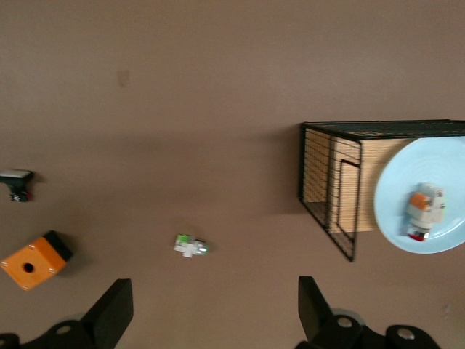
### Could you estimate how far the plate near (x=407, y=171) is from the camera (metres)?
around 0.400 metres

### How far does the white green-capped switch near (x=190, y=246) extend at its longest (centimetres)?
around 6.8 centimetres

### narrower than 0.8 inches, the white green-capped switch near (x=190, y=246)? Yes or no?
no

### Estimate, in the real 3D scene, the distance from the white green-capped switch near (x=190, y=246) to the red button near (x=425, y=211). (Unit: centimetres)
around 40.6 centimetres

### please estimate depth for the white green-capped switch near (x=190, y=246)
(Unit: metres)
around 0.561 metres

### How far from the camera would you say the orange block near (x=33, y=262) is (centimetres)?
around 51.9 centimetres

